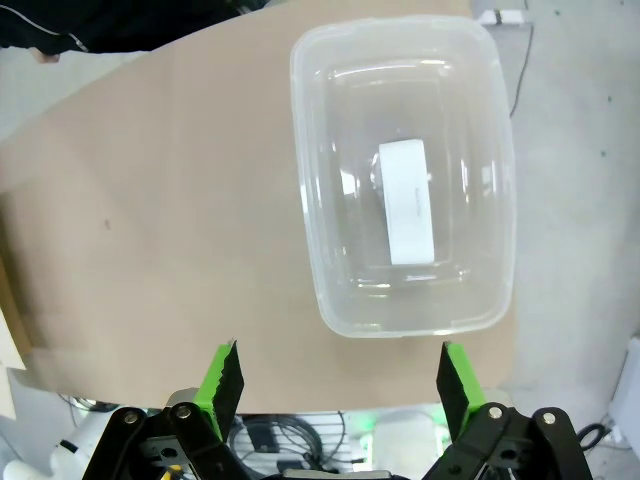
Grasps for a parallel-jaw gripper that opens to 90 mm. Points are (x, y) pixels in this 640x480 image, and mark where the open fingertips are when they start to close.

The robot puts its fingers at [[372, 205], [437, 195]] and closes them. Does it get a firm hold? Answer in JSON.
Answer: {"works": true}

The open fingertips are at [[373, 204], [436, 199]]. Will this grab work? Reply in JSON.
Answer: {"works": true}

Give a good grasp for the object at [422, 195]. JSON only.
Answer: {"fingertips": [[375, 204], [435, 197]]}

